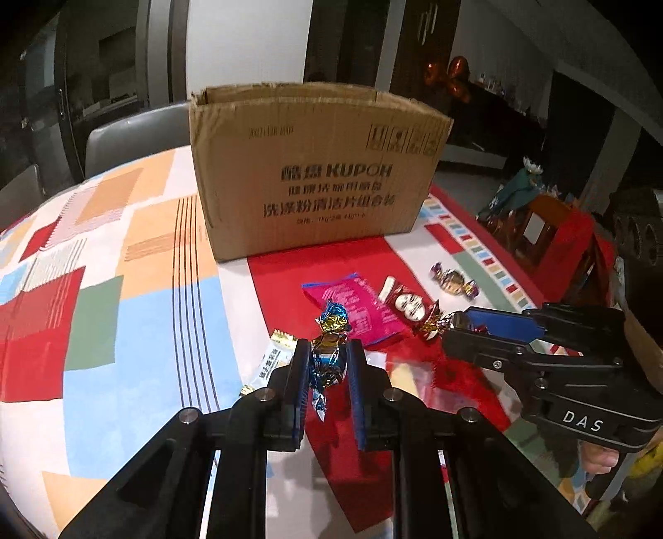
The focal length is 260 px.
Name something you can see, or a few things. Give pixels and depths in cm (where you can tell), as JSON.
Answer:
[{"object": "white bar wrapper", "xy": [274, 361]}, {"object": "blue-and-gold foil candy", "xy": [330, 332], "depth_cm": 13.5}]

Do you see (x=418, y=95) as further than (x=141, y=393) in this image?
Yes

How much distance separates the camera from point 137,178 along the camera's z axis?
1.155ft

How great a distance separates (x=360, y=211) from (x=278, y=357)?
159 millimetres

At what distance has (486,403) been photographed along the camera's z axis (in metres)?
0.166

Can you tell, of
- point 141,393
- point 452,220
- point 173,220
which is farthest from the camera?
point 452,220

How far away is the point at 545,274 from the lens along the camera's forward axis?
444 mm

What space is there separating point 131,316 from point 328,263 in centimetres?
20.1

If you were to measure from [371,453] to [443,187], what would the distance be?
246.4 centimetres

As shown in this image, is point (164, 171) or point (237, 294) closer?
point (237, 294)

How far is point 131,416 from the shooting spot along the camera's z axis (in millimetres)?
127

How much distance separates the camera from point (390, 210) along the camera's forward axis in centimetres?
25.9

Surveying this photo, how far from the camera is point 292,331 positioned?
0.198 metres

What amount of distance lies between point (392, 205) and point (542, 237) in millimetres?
476

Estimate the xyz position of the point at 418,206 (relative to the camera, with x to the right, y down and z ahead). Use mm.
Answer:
(103, -86, 268)

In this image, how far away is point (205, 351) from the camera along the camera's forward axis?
0.176 meters

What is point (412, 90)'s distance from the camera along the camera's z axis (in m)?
1.856

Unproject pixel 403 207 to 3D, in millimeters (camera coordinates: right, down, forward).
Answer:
(83, -81, 262)
